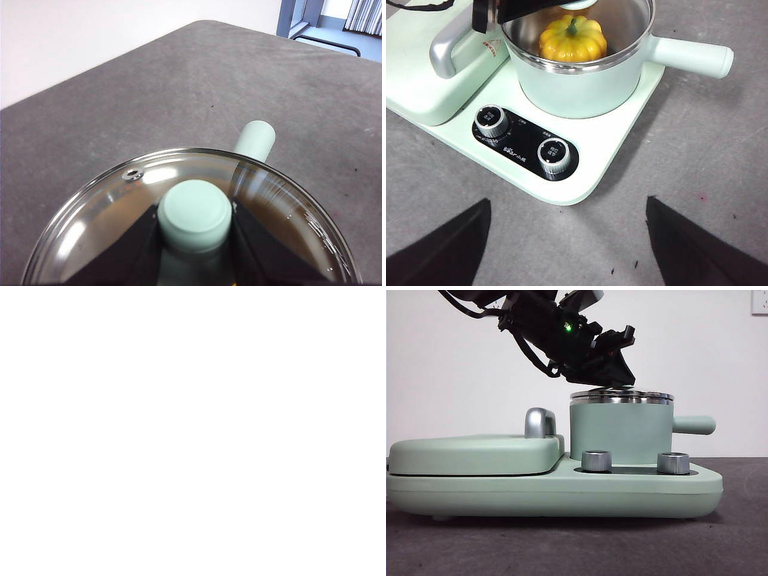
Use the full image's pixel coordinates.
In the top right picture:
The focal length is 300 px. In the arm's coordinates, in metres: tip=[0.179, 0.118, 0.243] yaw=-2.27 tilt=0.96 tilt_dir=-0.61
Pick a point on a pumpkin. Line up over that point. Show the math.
Pumpkin: pixel (573, 39)
Where the gripper would land: (593, 284)
Error right in the image ≈ -0.007 m
Error up in the image ≈ 0.235 m
Image right, in the arm's axes = (cos(yaw), sin(yaw)) = (cos(-2.27), sin(-2.27)) = (-0.644, -0.765)
Image up, in the arm's axes = (-sin(yaw), cos(yaw)) = (0.765, -0.644)
Move = error right × image right + error up × image up = -0.007 × (-0.644, -0.765) + 0.235 × (0.765, -0.644) = (0.184, -0.146) m
New position = tip + move = (0.179, 0.118) + (0.184, -0.146) = (0.363, -0.028) m
Distance to move = √(0.184² + (-0.146)²) = 0.235 m
Lined up before moving (within 0.02 m)? 0.235 ≥ 0.02, so no
